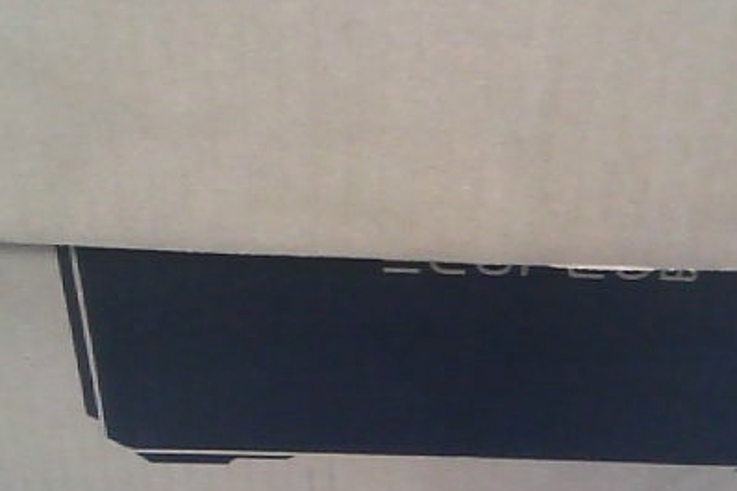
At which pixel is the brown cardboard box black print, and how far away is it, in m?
(193, 256), 0.240 m
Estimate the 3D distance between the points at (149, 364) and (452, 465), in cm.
9.5
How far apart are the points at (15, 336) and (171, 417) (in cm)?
4.8
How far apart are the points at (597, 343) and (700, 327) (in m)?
0.029
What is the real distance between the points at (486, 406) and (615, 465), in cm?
4.6
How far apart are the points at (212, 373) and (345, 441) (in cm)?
4.5
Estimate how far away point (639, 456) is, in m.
0.275
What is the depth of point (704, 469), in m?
0.278
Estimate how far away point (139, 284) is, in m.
0.242
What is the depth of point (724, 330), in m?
0.252
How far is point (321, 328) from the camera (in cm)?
25.1
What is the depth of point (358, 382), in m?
0.261
